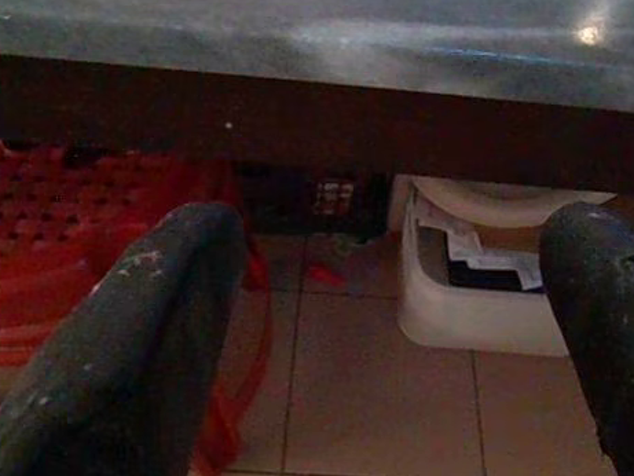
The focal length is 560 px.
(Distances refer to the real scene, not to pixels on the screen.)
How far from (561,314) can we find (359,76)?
0.117 metres

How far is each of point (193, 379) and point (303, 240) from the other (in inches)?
33.88

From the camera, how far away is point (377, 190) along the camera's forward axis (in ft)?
2.903

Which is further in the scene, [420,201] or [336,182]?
[336,182]

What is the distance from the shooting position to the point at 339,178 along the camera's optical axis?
0.865 meters

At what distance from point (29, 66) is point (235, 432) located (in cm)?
67.6

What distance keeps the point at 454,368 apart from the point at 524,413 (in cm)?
12.1

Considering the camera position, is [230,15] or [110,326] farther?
[230,15]

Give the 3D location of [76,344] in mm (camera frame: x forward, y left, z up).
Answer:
(64, 26, -12)

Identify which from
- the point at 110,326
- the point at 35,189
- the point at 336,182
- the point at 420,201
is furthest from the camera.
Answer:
the point at 336,182

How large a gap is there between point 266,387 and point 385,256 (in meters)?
0.283

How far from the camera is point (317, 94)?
188 mm

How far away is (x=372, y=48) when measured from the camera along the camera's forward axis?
0.569ft

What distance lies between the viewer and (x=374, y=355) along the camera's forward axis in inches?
33.76

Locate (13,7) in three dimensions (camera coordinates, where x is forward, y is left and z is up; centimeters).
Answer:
(17.2, 9.3, 7.1)

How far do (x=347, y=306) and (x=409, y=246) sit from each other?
0.631 feet

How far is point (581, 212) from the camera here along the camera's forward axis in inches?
3.54

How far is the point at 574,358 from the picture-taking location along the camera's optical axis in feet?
0.276

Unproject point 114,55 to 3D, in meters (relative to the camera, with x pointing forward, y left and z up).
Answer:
(0.183, 0.066, 0.060)

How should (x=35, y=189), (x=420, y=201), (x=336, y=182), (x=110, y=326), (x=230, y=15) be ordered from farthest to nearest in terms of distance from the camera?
(x=336, y=182) > (x=420, y=201) > (x=35, y=189) > (x=230, y=15) > (x=110, y=326)

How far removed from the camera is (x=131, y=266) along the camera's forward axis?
73 mm

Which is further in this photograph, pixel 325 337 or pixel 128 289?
pixel 325 337

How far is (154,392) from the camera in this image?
6.5cm
